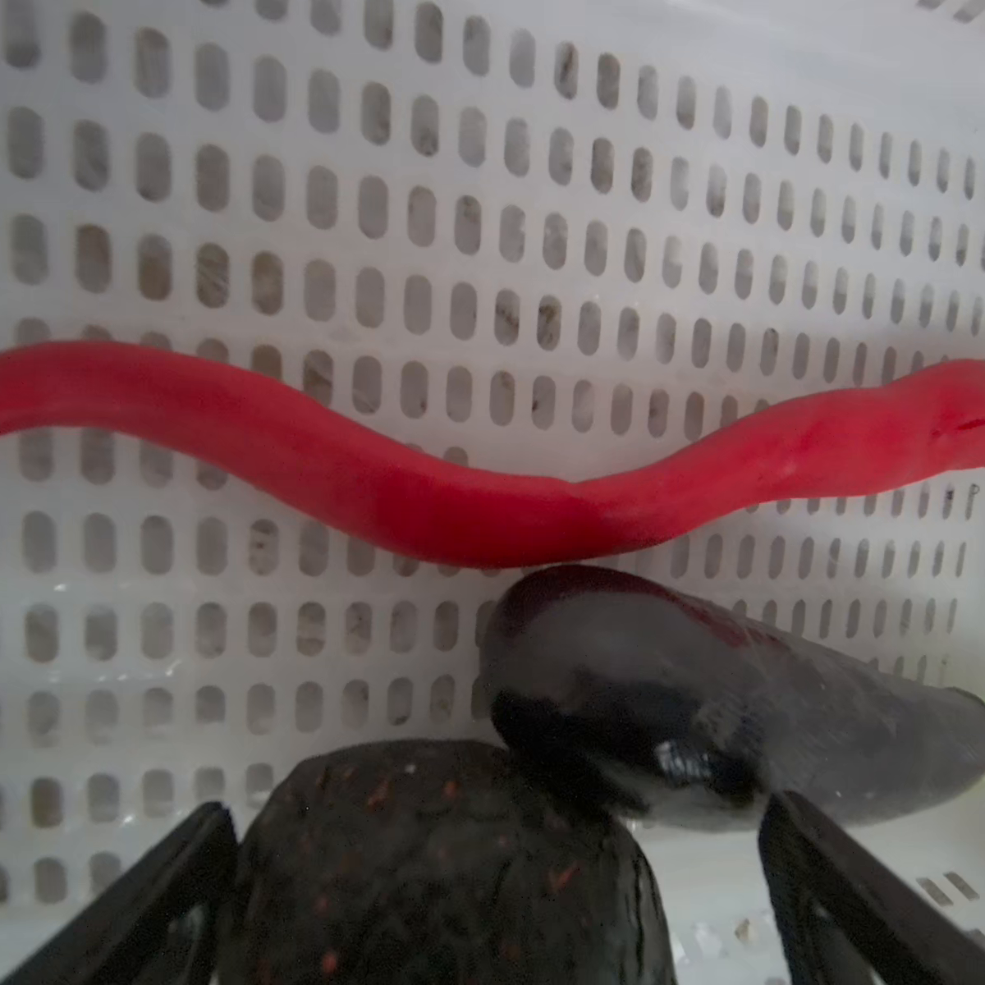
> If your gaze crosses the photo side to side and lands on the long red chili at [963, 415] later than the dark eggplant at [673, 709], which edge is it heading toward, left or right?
Right
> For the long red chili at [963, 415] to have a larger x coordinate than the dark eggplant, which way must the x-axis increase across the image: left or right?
Right
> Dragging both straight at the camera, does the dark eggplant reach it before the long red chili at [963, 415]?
Yes
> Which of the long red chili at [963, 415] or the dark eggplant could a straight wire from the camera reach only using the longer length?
The long red chili
